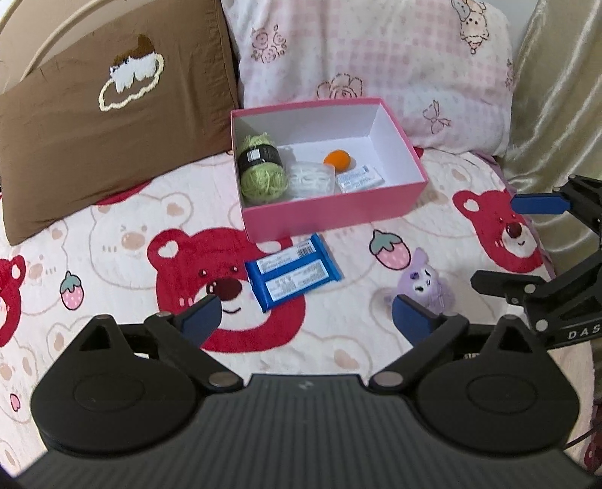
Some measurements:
In this picture, how far from the camera is the point at <300, 97>, in mm? Reply in plain English.
=> Approximately 490 millimeters.
which one closer to camera, the point at <154, 28> or the point at <215, 440>? Reply in plain English.
=> The point at <215, 440>, it seems.
In this picture, how far from the camera is the point at <96, 216>, in mm? Reply in plain English.
=> It's roughly 445 millimeters from the lens.
how much further back is the point at <294, 33> compared to the point at <367, 444>
Give it in mm. Reply in plain English.
=> Looks like 354 millimeters.
